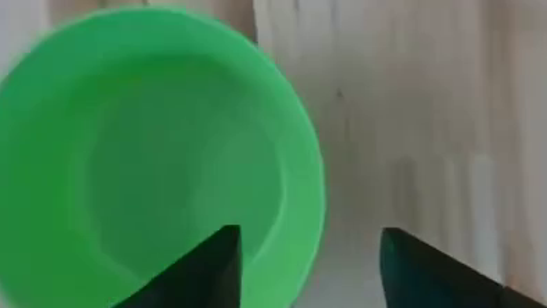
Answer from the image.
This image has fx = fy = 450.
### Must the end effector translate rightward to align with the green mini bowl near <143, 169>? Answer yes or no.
no

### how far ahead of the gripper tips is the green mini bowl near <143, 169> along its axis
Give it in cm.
9.0 cm.

